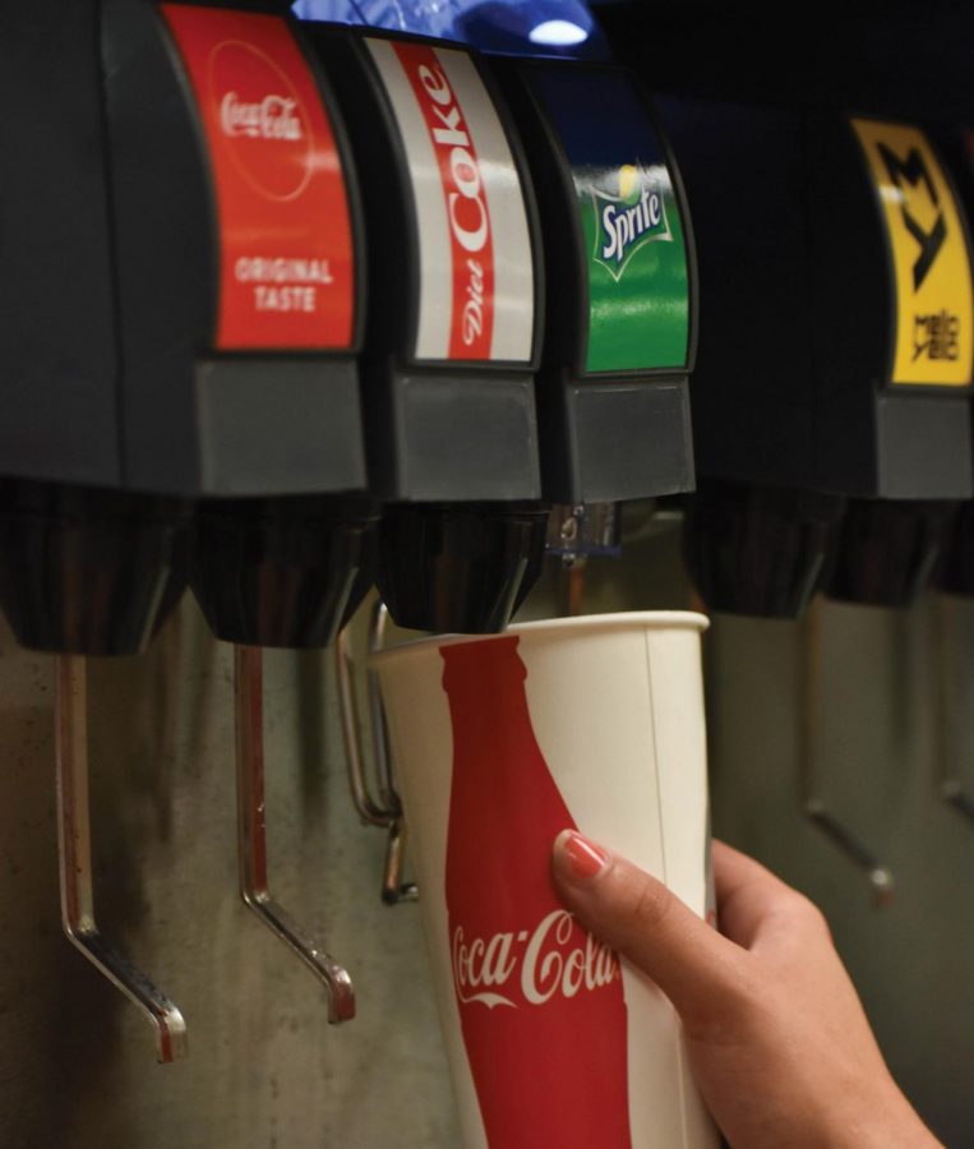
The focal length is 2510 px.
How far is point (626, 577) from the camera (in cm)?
93.9
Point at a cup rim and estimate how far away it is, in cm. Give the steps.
Location: (553, 626)
Edge pixels: (369, 656), (704, 615)
Apparent size = √((704 − 369)² + (656 − 615)²) = 337 px
Physical size ≈ 9.5 cm
Distance = focal length × physical size / apparent size = 2510 × 9.5 / 337 = 70.8 cm
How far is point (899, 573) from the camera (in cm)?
85.9
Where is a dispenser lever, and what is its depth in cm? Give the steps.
Location: (83, 864)
Edge pixels: (56, 661), (160, 1060)
Apparent size = √((160 − 56)² + (1060 − 661)²) = 412 px
Physical size ≈ 11.5 cm
Distance = focal length × physical size / apparent size = 2510 × 11.5 / 412 = 70.1 cm
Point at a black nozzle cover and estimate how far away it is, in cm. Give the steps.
Location: (282, 567)
Edge pixels: (192, 584), (374, 549)
Apparent size = √((374 − 192)² + (584 − 549)²) = 185 px
Physical size ≈ 4.9 cm
Distance = focal length × physical size / apparent size = 2510 × 4.9 / 185 = 66.5 cm
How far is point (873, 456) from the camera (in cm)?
76.1
